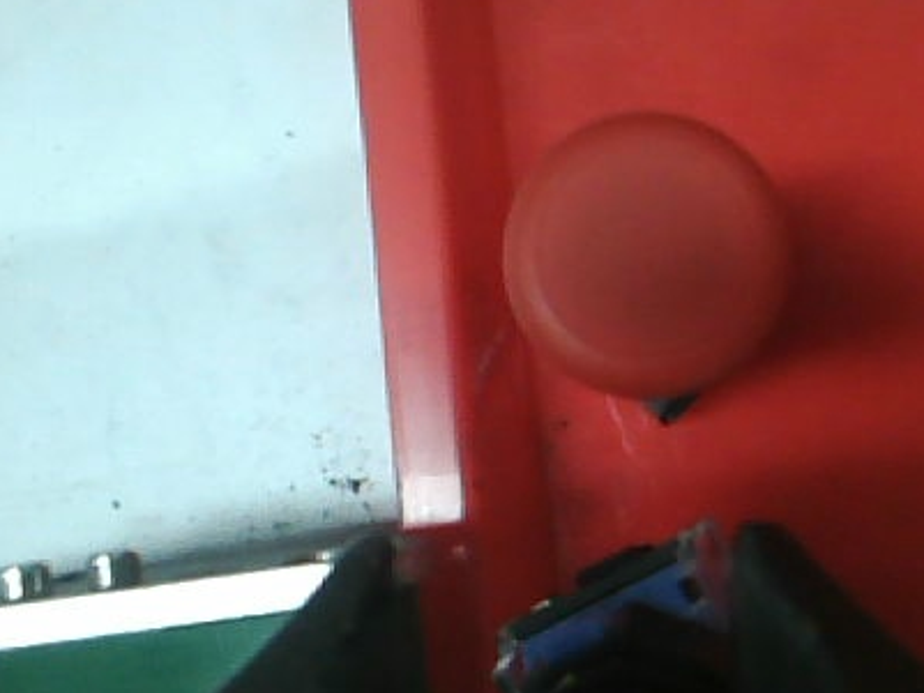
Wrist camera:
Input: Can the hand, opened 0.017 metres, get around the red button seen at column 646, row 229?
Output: Nope.
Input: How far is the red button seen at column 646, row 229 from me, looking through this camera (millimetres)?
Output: 149
